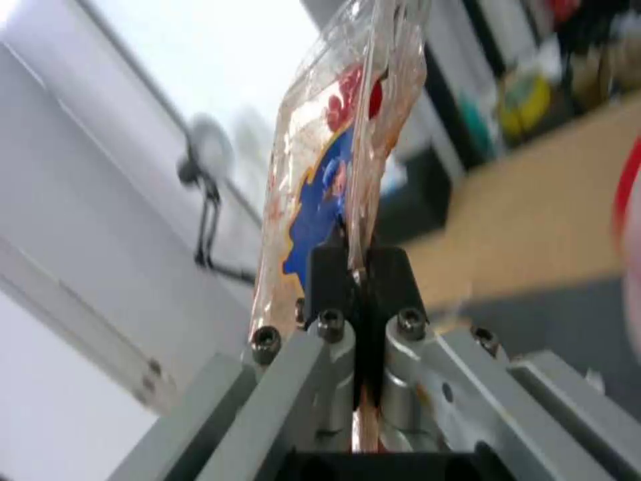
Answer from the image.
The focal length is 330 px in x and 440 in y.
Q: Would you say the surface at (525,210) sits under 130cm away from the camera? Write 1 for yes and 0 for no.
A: 1
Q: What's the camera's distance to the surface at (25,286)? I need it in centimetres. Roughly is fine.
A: I'd say 92cm.
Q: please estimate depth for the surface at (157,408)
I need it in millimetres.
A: Depth: 1063mm.
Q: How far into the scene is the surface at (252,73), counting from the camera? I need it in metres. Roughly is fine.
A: I'd say 0.78m.
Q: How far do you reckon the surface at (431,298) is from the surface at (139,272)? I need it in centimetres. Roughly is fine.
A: Straight line: 103cm.
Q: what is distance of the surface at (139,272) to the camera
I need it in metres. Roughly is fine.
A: The surface at (139,272) sits about 1.16m away.
